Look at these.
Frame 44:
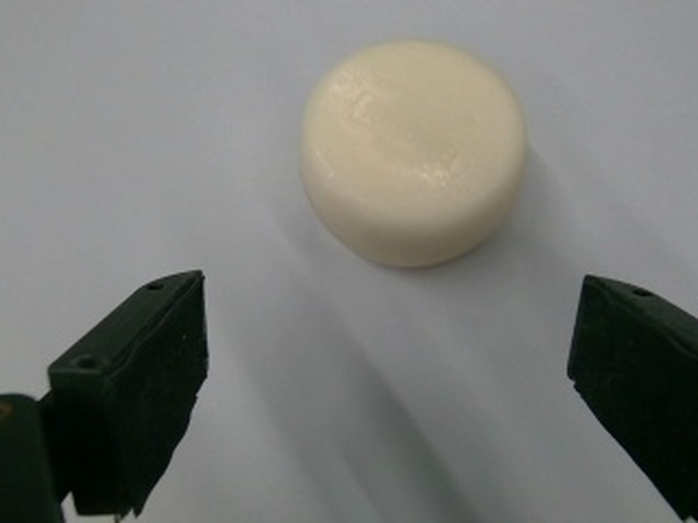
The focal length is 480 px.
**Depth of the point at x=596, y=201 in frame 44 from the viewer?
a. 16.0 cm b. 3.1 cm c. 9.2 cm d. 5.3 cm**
a

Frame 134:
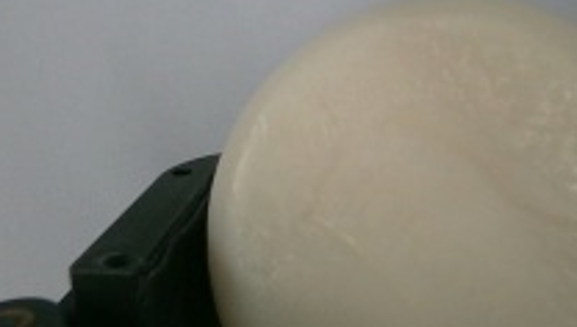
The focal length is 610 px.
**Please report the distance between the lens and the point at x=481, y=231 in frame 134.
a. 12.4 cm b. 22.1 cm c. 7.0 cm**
c

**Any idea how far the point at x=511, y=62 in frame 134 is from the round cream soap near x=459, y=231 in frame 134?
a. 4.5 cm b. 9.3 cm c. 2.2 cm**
c

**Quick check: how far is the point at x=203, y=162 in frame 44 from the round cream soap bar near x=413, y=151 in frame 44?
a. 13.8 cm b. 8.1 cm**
b

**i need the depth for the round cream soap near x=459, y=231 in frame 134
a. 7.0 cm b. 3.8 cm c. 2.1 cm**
a

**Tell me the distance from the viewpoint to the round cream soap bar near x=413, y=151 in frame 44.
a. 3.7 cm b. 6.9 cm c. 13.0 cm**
c

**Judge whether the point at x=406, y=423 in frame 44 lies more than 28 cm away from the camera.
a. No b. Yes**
a

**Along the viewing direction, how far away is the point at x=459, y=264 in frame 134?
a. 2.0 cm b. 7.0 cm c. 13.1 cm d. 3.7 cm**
b

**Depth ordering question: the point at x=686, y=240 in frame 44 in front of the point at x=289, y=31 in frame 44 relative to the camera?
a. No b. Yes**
b

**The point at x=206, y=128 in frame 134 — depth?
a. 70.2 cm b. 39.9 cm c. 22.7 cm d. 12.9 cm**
d

